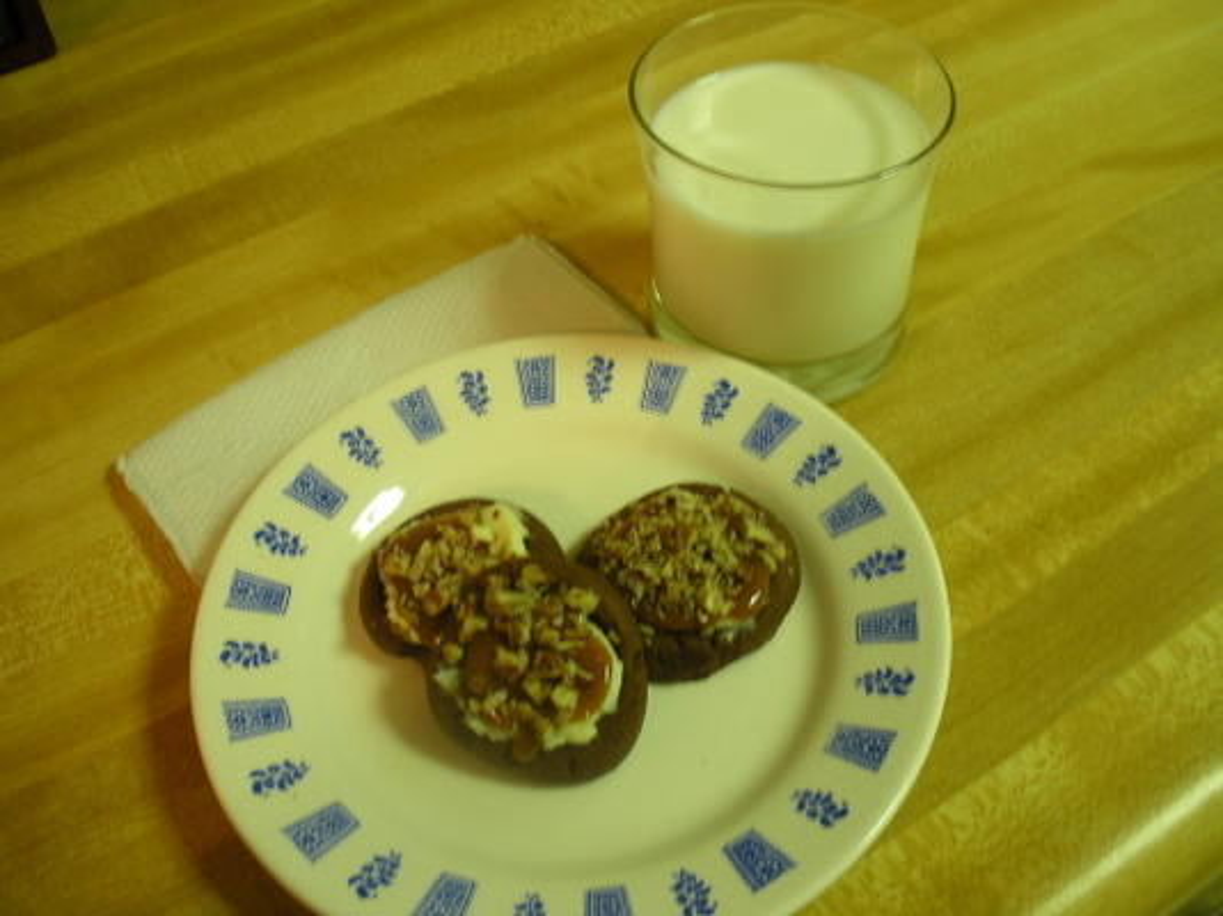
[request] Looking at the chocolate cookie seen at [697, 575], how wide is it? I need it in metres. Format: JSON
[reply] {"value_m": 0.049}
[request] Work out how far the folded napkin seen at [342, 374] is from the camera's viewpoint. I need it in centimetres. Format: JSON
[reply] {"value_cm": 46.4}
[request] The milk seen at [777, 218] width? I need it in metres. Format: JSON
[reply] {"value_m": 0.069}
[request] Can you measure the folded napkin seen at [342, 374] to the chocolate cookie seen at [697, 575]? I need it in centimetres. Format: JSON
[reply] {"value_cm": 12.6}
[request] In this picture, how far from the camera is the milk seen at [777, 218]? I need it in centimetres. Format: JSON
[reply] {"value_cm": 41.5}
